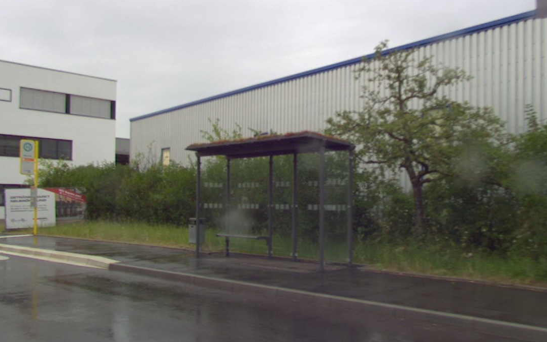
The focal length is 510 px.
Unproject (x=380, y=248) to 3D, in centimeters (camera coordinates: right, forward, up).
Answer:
(250, 1175, -176)

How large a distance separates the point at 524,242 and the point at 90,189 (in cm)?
1890

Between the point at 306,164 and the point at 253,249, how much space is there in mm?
2545

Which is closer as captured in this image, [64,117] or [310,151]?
[310,151]

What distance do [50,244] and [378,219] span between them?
1697 cm

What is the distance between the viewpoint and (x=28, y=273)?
2302cm

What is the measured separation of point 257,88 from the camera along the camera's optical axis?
68.1 ft

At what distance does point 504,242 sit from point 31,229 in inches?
758

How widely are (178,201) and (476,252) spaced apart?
10601 mm

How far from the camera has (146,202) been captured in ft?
66.6

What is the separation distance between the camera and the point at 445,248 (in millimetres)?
10535

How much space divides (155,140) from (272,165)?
15.5 m

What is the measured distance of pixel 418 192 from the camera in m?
12.6

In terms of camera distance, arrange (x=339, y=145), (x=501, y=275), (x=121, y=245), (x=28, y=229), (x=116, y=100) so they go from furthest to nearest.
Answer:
(x=116, y=100)
(x=28, y=229)
(x=121, y=245)
(x=339, y=145)
(x=501, y=275)

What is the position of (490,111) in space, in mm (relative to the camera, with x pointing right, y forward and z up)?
(4856, 11243, 1285)

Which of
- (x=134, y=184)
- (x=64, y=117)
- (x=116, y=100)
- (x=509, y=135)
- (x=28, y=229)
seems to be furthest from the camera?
(x=116, y=100)

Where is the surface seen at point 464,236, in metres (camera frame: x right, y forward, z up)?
(4.39, 11.50, -1.46)

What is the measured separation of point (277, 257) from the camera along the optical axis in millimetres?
11896

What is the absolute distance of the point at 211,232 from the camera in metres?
14.7

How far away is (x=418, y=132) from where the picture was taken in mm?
9425

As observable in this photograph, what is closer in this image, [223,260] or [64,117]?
[223,260]

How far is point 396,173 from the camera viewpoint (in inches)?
569

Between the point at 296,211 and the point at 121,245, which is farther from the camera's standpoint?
the point at 121,245
